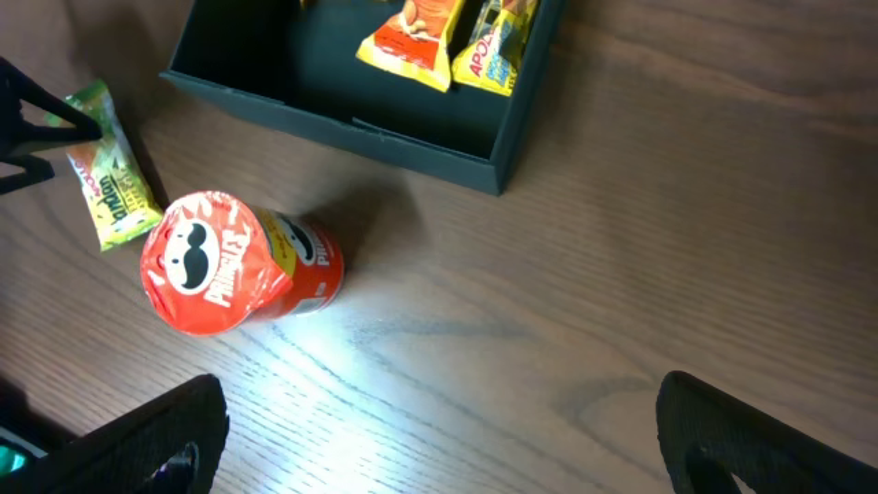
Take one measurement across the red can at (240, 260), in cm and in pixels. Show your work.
Real size ≈ 6.2 cm
Edge pixels: (224, 194), (254, 318)
Size in pixels = sqrt((254 - 224)^2 + (318 - 194)^2) = 128 px
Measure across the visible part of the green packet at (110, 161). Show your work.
Real size ≈ 4.1 cm
Edge pixels: (78, 176), (131, 152)
Size in pixels = sqrt((131 - 78)^2 + (176 - 152)^2) = 58 px
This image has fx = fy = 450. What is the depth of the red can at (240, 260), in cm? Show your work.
Distance = focal length * real size / size in pixels = 450 * 6.2 / 128 = 21.8 cm
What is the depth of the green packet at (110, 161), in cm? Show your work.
Distance = focal length * real size / size in pixels = 450 * 4.1 / 58 = 31.8 cm
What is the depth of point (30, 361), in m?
0.345
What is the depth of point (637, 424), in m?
0.270
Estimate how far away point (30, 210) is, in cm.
35.5
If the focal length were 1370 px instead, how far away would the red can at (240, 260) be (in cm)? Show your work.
Distance = focal length * real size / size in pixels = 1370 * 6.2 / 128 = 66.4 cm
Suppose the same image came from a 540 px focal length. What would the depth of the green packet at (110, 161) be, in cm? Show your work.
Distance = focal length * real size / size in pixels = 540 * 4.1 / 58 = 38.2 cm
